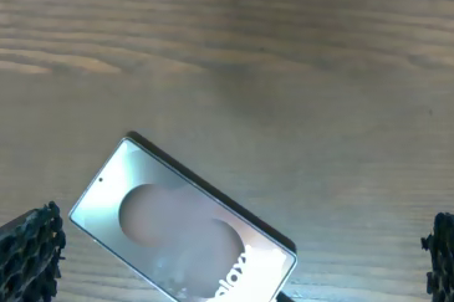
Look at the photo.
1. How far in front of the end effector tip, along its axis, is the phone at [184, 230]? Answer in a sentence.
Counting only the direction the gripper points, the phone at [184, 230] is ahead of the jaw tips by 15.5 cm.
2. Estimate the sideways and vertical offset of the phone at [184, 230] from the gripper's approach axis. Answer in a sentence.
In gripper coordinates, pointing the fingers straight at the phone at [184, 230] calls for a shift of 5.2 cm to the left and 15.2 cm down.
